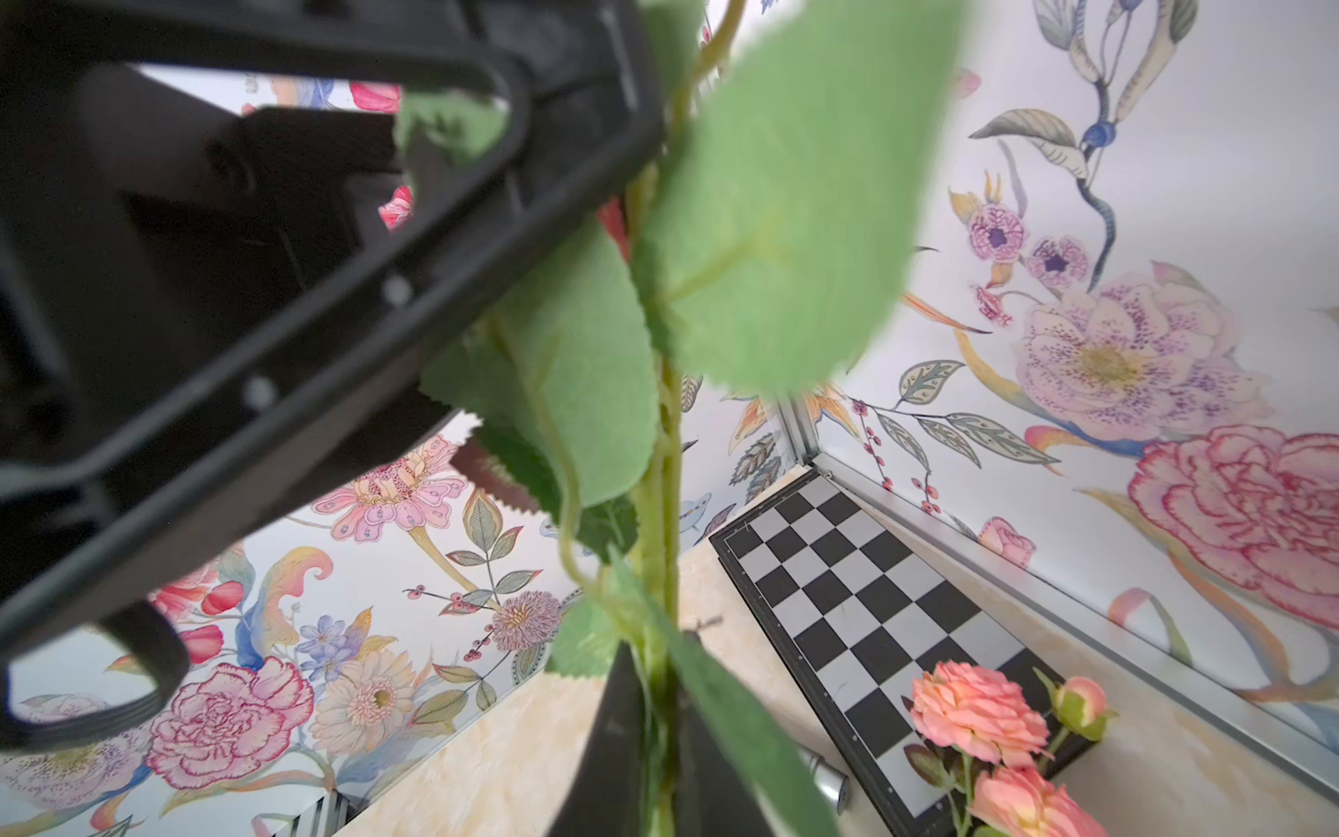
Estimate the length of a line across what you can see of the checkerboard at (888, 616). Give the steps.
Real size ≈ 16.3 cm
Edges: (813, 705), (931, 567)
Size in pixels = √((931 − 813)² + (705 − 567)²) = 182 px
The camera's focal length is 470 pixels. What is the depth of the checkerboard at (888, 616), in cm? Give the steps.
Depth = focal length × real size / size in pixels = 470 × 16.3 / 182 = 42.1 cm
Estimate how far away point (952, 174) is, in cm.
32.5
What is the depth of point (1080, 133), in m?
0.254
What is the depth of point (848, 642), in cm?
42.1
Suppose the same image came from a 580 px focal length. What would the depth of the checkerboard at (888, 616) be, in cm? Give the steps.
Depth = focal length × real size / size in pixels = 580 × 16.3 / 182 = 51.9 cm
